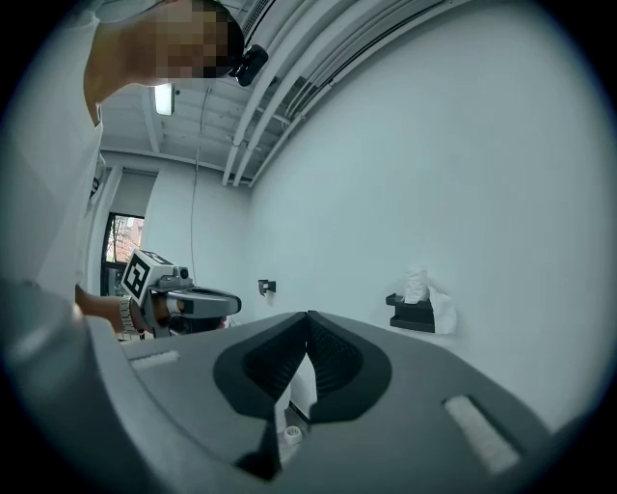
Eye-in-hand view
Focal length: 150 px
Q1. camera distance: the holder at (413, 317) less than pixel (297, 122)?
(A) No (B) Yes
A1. B

